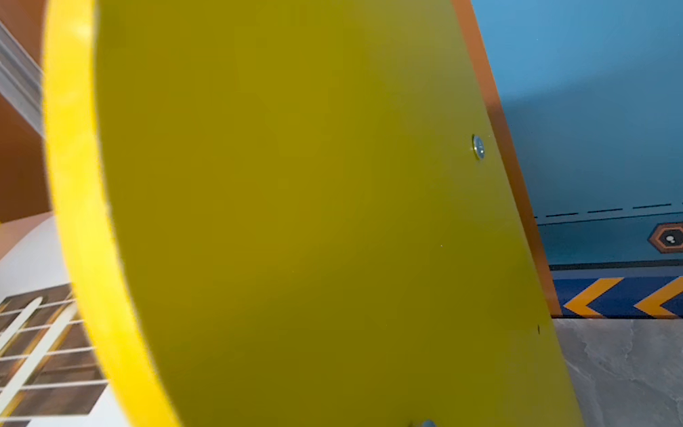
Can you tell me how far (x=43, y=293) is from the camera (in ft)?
0.786

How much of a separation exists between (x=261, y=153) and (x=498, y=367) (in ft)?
0.490

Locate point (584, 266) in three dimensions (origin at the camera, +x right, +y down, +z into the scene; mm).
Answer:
(295, 60, 522)

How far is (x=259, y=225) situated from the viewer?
0.084 m

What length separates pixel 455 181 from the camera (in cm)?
17.5

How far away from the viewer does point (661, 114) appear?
0.376 m

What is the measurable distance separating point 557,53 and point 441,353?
13.17 inches

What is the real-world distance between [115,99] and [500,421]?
17.7 cm

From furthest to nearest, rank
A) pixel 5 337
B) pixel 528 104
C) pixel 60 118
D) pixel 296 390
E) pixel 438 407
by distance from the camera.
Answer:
1. pixel 528 104
2. pixel 5 337
3. pixel 438 407
4. pixel 296 390
5. pixel 60 118

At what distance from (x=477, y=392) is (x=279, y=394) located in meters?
0.106

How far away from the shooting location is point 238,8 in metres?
0.086

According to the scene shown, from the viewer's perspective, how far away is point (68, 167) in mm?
64

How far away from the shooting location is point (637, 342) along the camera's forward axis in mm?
498

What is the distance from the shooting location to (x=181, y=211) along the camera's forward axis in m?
0.071

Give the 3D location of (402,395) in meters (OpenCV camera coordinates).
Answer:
(0.016, 0.044, 0.117)

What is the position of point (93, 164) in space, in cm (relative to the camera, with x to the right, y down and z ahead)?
(-3.1, -0.6, 6.2)

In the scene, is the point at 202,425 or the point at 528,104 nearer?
the point at 202,425

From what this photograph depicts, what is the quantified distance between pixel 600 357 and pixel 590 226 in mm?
150

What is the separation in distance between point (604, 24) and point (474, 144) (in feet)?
0.802

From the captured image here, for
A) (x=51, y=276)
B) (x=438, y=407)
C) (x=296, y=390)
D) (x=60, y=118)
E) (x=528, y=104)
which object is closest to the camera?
(x=60, y=118)

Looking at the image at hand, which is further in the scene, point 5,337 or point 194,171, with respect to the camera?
point 5,337

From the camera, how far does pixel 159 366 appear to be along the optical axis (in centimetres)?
6.5

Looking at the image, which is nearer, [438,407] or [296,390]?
[296,390]
